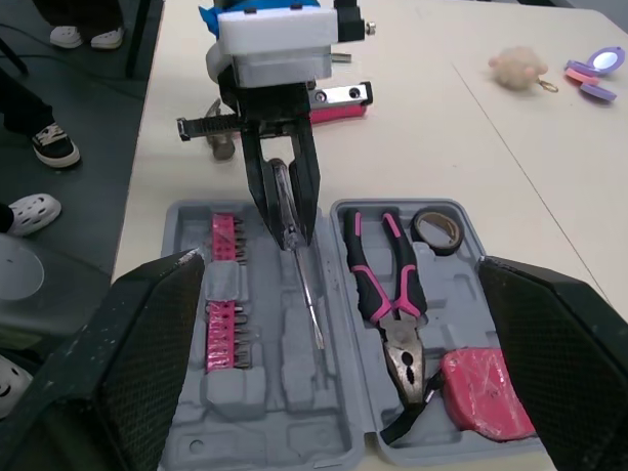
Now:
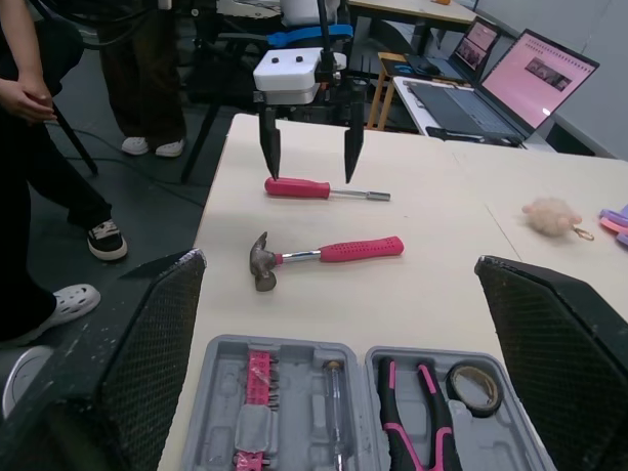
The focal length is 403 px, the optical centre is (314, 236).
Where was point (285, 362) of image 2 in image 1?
[250, 222]
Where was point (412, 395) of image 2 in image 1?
[378, 242]
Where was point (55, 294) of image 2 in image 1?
[11, 206]
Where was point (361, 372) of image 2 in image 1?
[326, 224]
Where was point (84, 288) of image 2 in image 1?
[41, 197]
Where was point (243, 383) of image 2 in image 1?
[209, 244]
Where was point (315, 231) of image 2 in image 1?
hidden
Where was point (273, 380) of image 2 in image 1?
[238, 238]
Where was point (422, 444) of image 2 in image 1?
[388, 282]
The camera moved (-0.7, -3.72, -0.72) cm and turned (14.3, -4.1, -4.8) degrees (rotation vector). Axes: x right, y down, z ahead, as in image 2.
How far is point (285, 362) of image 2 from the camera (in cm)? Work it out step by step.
Match in image 1: (250, 222)
Lens distortion: small
Without the rotation = (250, 222) rotated by (-14.3, 4.1, 4.8) degrees = (275, 319)
Parallax in y = 319 − 362 = -43 px
Pixels from centre = 319 − 236 = 83 px
Depth = (focal length × move down − pixels from centre × move ahead) ÷ parallax = (403 × (-3.72) − 83 × (-0.72)) ÷ (-43) = (-1499.16 − (-59.76)) ÷ (-43) = -1439.4 ÷ (-43) = 33.5 cm
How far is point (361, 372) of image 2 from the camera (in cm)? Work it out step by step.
Match in image 1: (326, 224)
Lens distortion: small
Without the rotation = (326, 224) rotated by (-14.3, 4.1, 4.8) degrees = (352, 328)
Parallax in y = 328 − 372 = -44 px
Pixels from centre = 328 − 236 = 92 px
Depth = (focal length × move down − pixels from centre × move ahead) ÷ parallax = (403 × (-3.72) − 92 × (-0.72)) ÷ (-44) = (-1499.16 − (-66.24)) ÷ (-44) = -1432.92 ÷ (-44) = 32.6 cm
